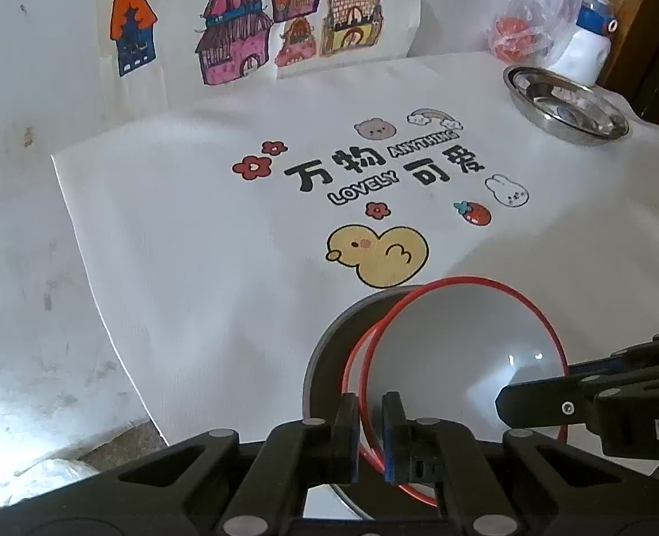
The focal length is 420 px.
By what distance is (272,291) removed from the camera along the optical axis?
0.269m

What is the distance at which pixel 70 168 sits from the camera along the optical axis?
32.7cm

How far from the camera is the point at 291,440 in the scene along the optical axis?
0.317 feet

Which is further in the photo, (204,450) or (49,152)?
(49,152)

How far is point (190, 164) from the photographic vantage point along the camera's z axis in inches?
13.37

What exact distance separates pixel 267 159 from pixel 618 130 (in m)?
0.416

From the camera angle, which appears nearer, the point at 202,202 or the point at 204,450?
the point at 204,450

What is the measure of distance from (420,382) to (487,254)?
17.3 centimetres

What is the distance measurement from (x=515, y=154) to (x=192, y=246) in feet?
1.060

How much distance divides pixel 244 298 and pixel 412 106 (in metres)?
0.294

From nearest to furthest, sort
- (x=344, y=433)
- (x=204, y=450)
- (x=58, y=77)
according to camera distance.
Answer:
1. (x=204, y=450)
2. (x=344, y=433)
3. (x=58, y=77)

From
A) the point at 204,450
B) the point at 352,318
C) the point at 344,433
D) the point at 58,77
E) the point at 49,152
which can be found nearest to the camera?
the point at 204,450

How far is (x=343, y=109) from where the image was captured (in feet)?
1.357

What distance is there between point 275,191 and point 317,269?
83 mm

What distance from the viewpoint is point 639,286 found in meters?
0.302

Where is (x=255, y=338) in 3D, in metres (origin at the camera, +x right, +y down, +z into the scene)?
(-0.044, 0.041, 0.246)

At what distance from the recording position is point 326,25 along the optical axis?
1.386 ft

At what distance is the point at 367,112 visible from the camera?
0.413 metres

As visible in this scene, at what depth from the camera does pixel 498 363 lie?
0.170 metres

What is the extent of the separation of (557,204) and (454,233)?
128 millimetres

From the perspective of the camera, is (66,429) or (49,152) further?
(66,429)

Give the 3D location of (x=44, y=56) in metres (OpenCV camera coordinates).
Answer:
(-0.250, -0.186, 0.272)

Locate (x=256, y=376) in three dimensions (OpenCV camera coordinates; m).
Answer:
(-0.041, 0.060, 0.230)
